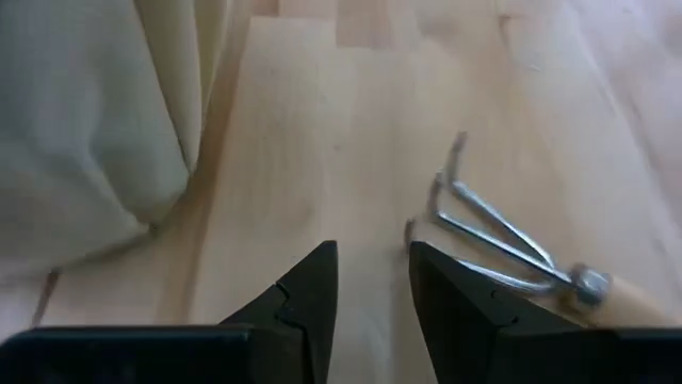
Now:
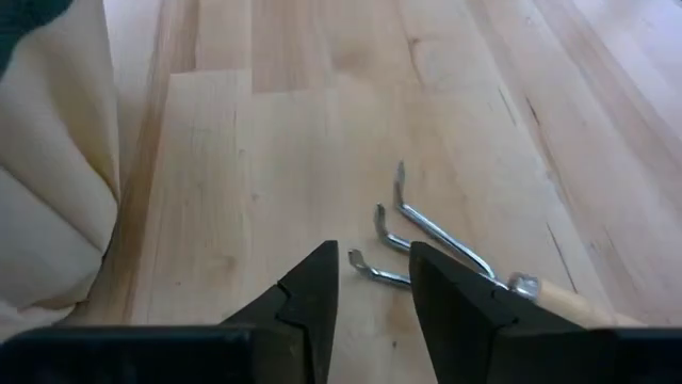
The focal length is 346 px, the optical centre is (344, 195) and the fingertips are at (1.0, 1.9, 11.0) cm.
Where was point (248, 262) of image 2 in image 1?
[324, 212]
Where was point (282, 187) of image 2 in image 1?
[362, 141]
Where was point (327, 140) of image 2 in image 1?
[409, 101]
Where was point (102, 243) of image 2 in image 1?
[191, 164]
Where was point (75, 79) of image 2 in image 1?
out of view
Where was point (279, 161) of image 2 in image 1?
[360, 115]
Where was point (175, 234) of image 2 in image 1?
[251, 170]
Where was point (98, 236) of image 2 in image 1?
[189, 156]
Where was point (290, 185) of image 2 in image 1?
[370, 140]
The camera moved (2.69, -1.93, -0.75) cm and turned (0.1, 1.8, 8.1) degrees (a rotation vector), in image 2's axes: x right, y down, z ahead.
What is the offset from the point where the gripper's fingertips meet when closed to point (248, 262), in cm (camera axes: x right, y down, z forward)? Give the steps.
Same point in image 1: (324, 212)
Lens distortion: small
With the camera's turn undone = (324, 212) rotated by (-0.1, -1.8, -8.1) degrees = (316, 216)
Shift in x = 316 - 248 = 68 px
Pixels from centre = 316 - 344 = -28 px
Depth = (focal length × move right - pixels from centre × move ahead) / shift = (346 × 2.69 - (-28) × (-0.75)) / 68 = (930.74 - 21) / 68 = 909.74 / 68 = 13.4 cm
Right of the camera = (x - centre x) × depth / focal length = (248 - 344) × 13.4 / 346 = -3.7 cm
Down from the camera = (y - centre y) × depth / focal length = (262 - 195) × 13.4 / 346 = 2.6 cm
From the fingertips = (right, down, depth) - fingertips = (-3.7, 2.6, 13.4) - (1.0, 1.9, 11.0) = (-4.7, 0.7, 2.4) cm
Between the fingers? no
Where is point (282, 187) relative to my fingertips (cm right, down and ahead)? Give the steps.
Same point in image 1: (362, 141)
Lens distortion: small
With the camera's turn undone = (362, 141) rotated by (-0.1, -1.8, -8.1) degrees = (343, 140)
Shift in x = 343 - 282 = 61 px
Pixels from centre = 343 - 344 = -1 px
Depth = (focal length × move right - pixels from centre × move ahead) / shift = (346 × 2.69 - (-1) × (-0.75)) / 61 = (930.74 - 0.75) / 61 = 929.99 / 61 = 15.2 cm
Right of the camera = (x - centre x) × depth / focal length = (282 - 344) × 15.2 / 346 = -2.7 cm
Down from the camera = (y - centre y) × depth / focal length = (187 - 195) × 15.2 / 346 = -0.4 cm
From the fingertips = (right, down, depth) - fingertips = (-2.7, -0.4, 15.2) - (1.0, 1.9, 11.0) = (-3.7, -2.3, 4.2) cm
Between the fingers? no
